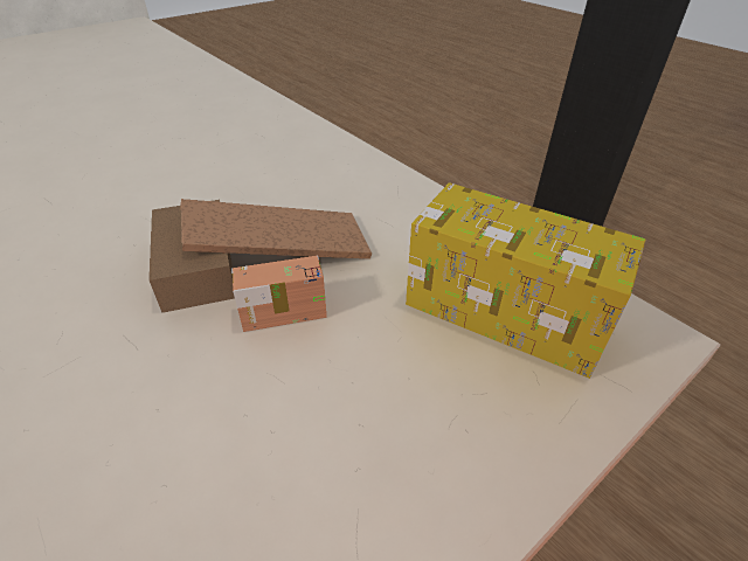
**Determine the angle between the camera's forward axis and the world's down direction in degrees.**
48

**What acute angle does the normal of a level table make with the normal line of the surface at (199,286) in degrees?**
90

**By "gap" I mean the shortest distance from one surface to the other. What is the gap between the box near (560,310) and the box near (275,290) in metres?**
0.082

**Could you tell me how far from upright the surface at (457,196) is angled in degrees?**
90

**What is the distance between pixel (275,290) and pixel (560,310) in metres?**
0.250

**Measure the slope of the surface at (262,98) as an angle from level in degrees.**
0

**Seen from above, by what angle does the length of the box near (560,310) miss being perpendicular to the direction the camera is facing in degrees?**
30

